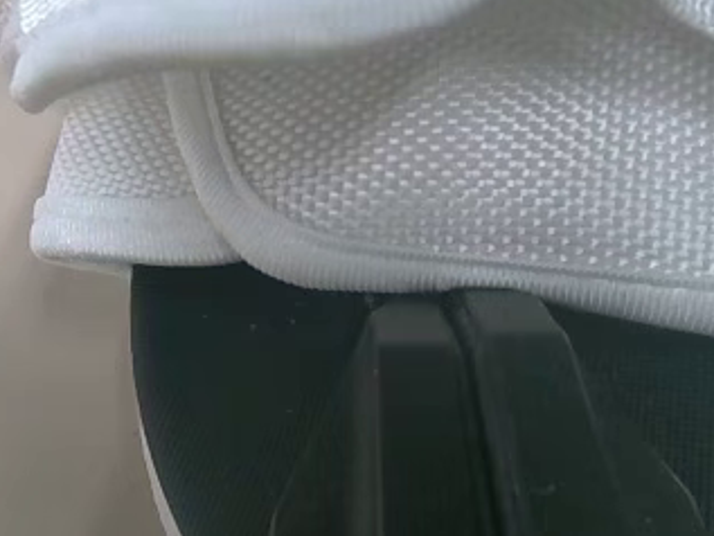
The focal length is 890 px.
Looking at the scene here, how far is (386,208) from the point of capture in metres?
0.095

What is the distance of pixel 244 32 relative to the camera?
78 mm

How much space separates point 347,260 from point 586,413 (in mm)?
37

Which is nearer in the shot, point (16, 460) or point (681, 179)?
point (681, 179)

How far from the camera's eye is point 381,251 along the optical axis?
0.314ft

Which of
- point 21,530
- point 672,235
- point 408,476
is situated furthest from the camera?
point 21,530

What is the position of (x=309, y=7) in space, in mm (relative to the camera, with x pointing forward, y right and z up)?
(76, -4, 22)

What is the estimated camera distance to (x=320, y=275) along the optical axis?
99 mm

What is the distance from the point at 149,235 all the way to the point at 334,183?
2.9 centimetres

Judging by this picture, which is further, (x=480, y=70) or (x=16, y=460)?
(x=16, y=460)

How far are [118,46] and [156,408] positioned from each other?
4.4cm

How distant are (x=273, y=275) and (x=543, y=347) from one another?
3.8 centimetres

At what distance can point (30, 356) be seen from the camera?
153 millimetres

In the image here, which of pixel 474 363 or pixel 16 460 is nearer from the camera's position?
pixel 474 363

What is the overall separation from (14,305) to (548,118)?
0.361 ft

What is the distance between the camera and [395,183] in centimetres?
9.5

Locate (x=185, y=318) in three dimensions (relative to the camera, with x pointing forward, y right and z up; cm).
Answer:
(11.2, -2.2, -0.6)

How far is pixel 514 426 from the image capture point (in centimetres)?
6.3

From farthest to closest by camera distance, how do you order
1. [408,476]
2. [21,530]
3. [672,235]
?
[21,530], [672,235], [408,476]

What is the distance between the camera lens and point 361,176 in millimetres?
96

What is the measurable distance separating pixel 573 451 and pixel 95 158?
79mm

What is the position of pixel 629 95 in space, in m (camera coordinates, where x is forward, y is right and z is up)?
(0.094, 0.029, 0.018)

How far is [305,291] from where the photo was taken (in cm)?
10.9
